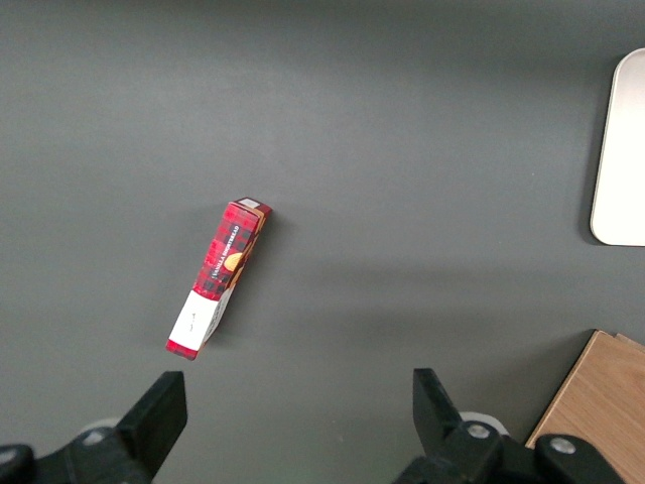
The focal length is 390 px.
(1) need distance pixel (170, 365) to pixel (209, 144)
Give it in m. A rough figure will do.
Solution: About 0.36 m apart.
(2) need distance pixel (31, 304) to pixel (410, 393)
Give it in m. A rough figure will do.
Solution: About 0.61 m apart.
(3) need distance pixel (535, 368) to pixel (181, 384)
Give it in m. A rough figure will do.
Solution: About 0.62 m apart.
(4) Would you say pixel (209, 144) or pixel (170, 365) is farther from the camera?
Solution: Pixel (170, 365) is further.
(5) Looking from the camera, how much further away is pixel (410, 393) than pixel (181, 384)? Give it in m. A rough figure will do.
Solution: 0.53 m, approximately.
(6) If I'm looking through this camera, how far away is pixel (479, 158)? Give it in m. A rough figure will do.
Solution: 0.54 m or so.
(7) Pixel (31, 304) is how far from the camera? Give it in m. A rough figure will do.
Solution: I'd say 0.57 m.
